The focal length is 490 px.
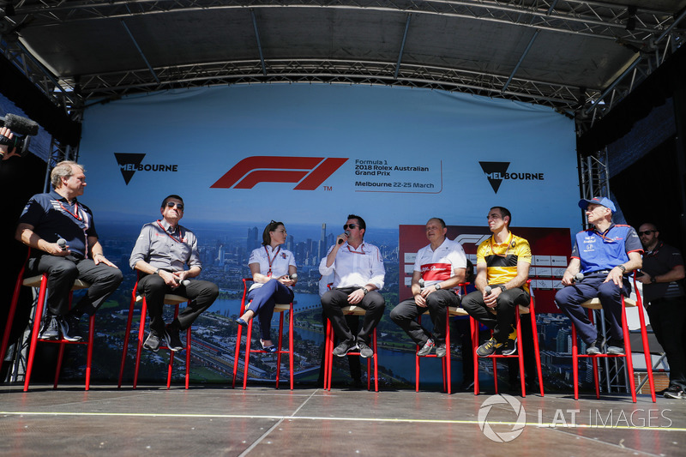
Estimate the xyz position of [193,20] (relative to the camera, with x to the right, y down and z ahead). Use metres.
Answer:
(-1.39, -1.94, 4.59)

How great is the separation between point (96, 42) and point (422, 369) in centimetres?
442

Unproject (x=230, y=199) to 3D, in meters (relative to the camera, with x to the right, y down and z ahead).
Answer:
(-1.21, -0.31, 5.28)

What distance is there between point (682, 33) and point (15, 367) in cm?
633

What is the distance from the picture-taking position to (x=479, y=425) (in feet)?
5.31

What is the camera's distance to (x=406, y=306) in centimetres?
376

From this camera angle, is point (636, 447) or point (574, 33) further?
point (574, 33)

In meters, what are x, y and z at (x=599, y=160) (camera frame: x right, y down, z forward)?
(2.71, -0.72, 5.21)

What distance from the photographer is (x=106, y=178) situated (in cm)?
521

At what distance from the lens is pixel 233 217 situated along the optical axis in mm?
5242

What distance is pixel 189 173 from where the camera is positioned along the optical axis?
530 centimetres

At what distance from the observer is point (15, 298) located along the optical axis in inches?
123

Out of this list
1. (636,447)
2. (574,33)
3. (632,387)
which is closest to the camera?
(636,447)

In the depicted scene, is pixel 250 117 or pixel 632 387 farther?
pixel 250 117

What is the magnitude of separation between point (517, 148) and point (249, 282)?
3250 millimetres

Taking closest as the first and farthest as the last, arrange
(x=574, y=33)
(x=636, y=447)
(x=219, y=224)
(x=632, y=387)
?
(x=636, y=447) < (x=632, y=387) < (x=574, y=33) < (x=219, y=224)

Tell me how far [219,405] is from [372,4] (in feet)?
12.4

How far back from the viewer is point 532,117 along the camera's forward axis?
552cm

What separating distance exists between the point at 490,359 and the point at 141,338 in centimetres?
322

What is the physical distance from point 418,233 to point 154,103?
3.22 m

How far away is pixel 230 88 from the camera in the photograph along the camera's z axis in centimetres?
556

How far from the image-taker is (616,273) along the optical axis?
3111 millimetres
